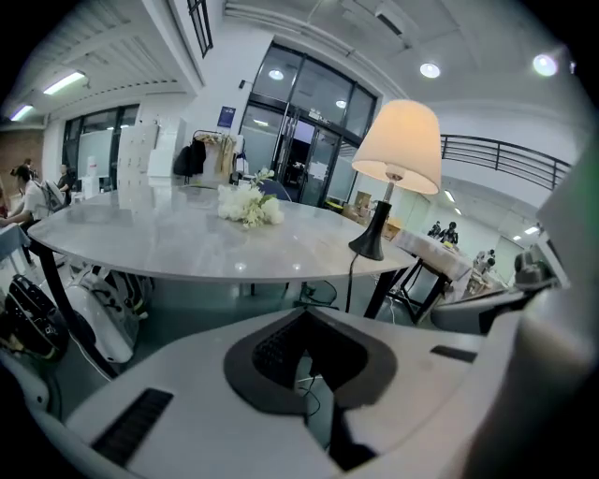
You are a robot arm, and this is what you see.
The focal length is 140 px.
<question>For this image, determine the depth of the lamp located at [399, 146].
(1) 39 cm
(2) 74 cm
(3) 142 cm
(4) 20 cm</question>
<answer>4</answer>
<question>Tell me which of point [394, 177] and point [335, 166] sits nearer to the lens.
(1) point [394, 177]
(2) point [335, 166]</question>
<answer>1</answer>
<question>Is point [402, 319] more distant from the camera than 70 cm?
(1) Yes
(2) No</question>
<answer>1</answer>
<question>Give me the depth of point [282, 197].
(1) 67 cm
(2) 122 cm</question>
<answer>2</answer>
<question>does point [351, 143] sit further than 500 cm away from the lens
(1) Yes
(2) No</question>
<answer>2</answer>
